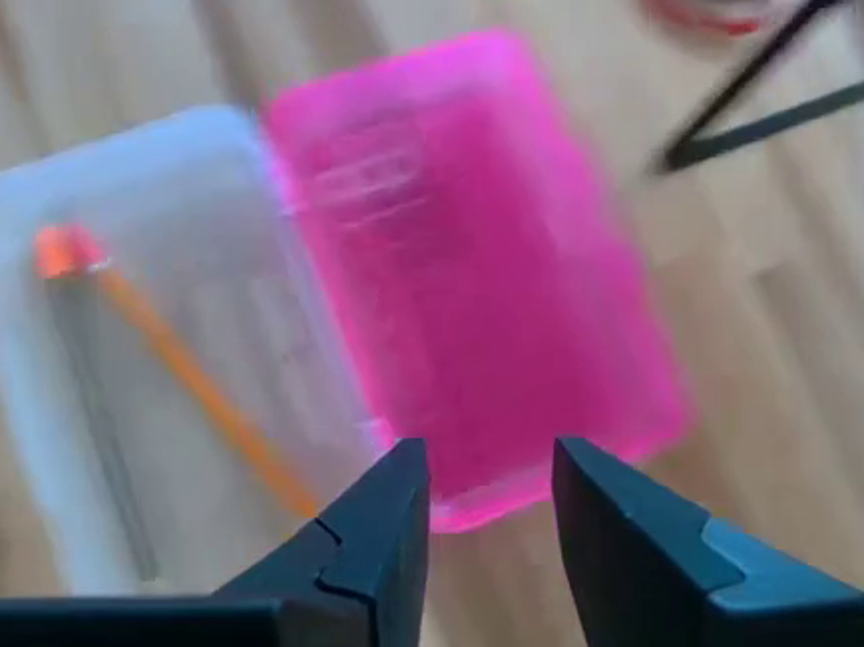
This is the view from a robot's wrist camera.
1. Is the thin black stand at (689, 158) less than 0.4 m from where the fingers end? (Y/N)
Y.
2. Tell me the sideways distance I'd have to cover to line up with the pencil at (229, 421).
0.108 m to the left or so.
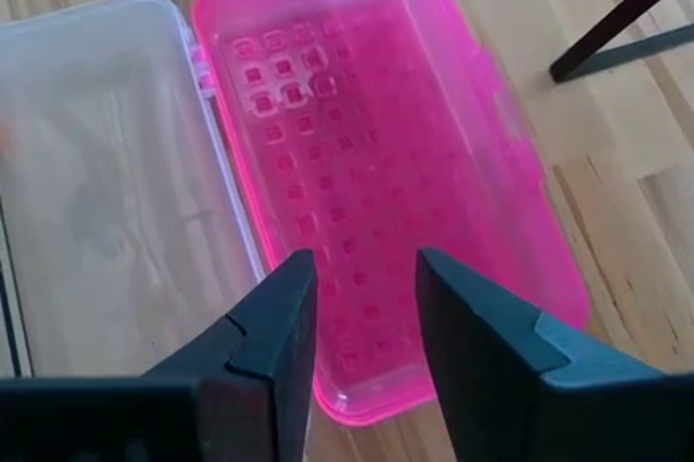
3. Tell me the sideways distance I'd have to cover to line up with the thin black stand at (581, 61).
0.130 m to the right or so.
